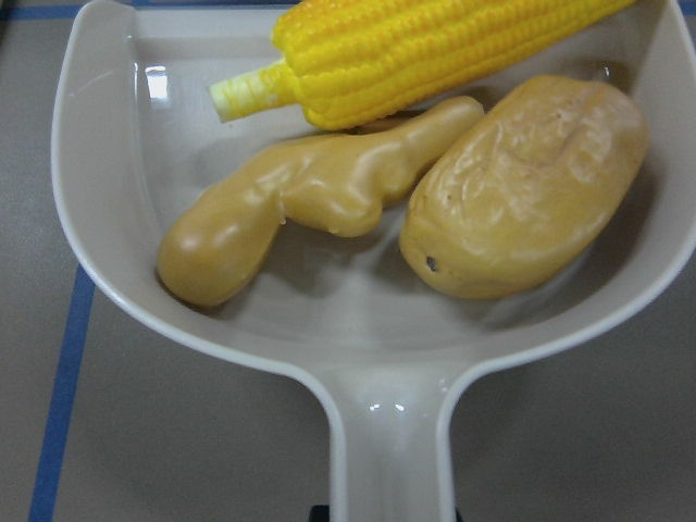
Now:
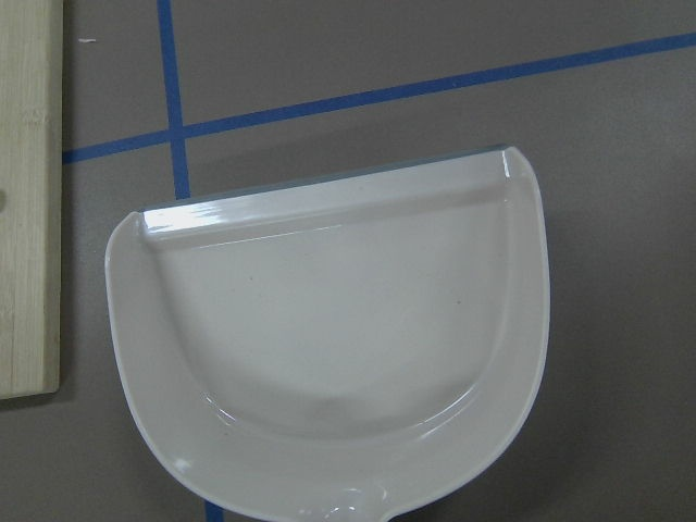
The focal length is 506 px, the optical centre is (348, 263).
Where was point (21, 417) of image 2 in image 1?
out of view
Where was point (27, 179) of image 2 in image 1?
out of view
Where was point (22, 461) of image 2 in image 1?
out of view
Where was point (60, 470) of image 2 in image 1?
out of view
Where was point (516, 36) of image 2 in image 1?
out of view
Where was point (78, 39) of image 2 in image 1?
out of view
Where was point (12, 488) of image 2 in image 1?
out of view
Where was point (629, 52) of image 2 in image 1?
out of view
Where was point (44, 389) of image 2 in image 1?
out of view
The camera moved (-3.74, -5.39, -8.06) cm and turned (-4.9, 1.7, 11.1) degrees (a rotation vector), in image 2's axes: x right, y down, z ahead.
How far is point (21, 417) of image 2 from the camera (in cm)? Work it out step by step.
Same point in image 1: out of view, so can't triangulate
Depth ≈ 31.5 cm
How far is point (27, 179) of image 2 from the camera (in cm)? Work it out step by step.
Same point in image 1: out of view, so can't triangulate
Depth ≈ 33.9 cm
